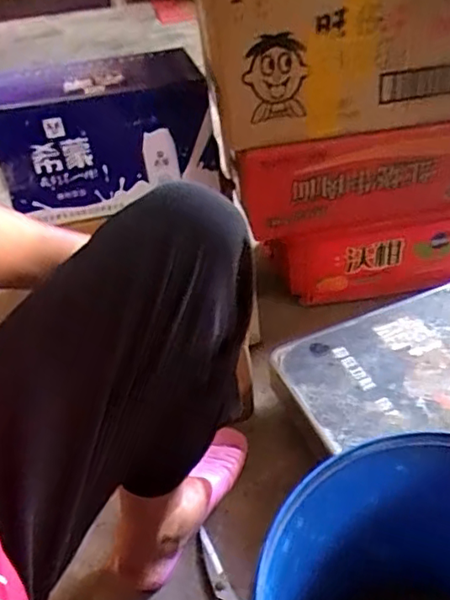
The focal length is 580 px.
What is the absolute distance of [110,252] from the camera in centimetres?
46.5

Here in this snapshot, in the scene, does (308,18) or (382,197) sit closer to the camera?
(308,18)

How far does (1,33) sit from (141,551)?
2.480 m

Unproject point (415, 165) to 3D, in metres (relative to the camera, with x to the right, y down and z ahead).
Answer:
(0.275, -0.193, 0.833)

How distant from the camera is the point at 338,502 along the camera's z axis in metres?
0.473

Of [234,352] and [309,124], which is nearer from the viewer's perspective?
[234,352]

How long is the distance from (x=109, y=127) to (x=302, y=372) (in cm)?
43.5

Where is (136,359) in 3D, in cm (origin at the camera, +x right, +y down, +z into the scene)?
(-6.8, 4.6, 45.1)

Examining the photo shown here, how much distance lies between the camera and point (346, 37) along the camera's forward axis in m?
0.752

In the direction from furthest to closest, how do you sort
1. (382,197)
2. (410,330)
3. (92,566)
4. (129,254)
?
(382,197), (410,330), (92,566), (129,254)

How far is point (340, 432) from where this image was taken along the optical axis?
0.664 metres

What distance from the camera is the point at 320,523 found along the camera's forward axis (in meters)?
0.468

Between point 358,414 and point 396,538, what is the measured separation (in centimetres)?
17.6

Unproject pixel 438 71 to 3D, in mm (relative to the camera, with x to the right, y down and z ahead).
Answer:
(275, -293, 750)

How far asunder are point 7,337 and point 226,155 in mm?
563

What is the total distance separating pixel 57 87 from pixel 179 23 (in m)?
1.529

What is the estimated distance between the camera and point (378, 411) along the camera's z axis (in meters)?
0.686

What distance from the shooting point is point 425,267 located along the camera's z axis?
0.974 meters

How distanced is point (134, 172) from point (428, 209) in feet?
1.470

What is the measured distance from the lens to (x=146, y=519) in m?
0.592

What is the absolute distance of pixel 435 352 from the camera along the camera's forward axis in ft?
2.439

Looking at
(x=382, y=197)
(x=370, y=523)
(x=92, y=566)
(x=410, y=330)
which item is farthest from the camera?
(x=382, y=197)
